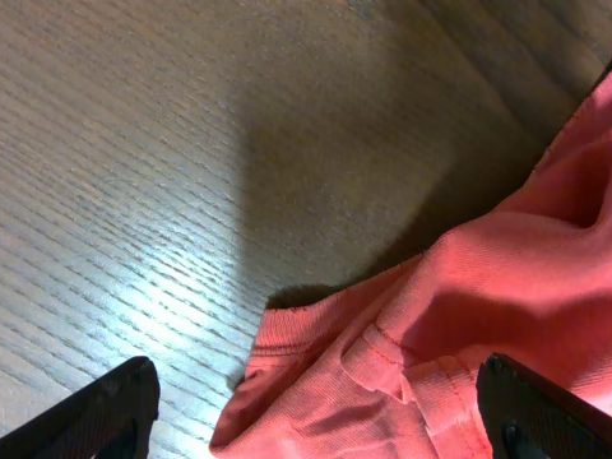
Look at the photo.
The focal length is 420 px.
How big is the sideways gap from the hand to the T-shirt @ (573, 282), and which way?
7.9 cm to the right, more or less.
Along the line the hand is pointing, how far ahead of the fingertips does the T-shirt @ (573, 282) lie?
Roughly 3.6 cm.
